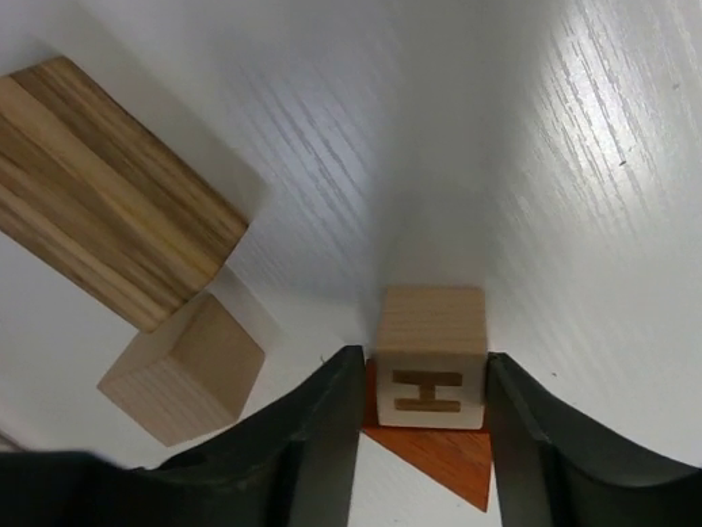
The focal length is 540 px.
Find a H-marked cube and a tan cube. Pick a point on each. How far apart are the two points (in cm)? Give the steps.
H-marked cube: pixel (430, 346), depth: about 13.7 cm
Tan cube: pixel (183, 378), depth: about 14.6 cm
Gap across the image: about 6.9 cm
Depth gap = 14.6 - 13.7 = 0.9 cm
Distance = sqrt(gap across the image^2 + depth gap^2) = sqrt(6.9^2 + 0.9^2) = 7.0 cm
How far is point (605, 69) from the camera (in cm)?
12.2
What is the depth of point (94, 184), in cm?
11.5
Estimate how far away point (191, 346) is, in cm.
15.0
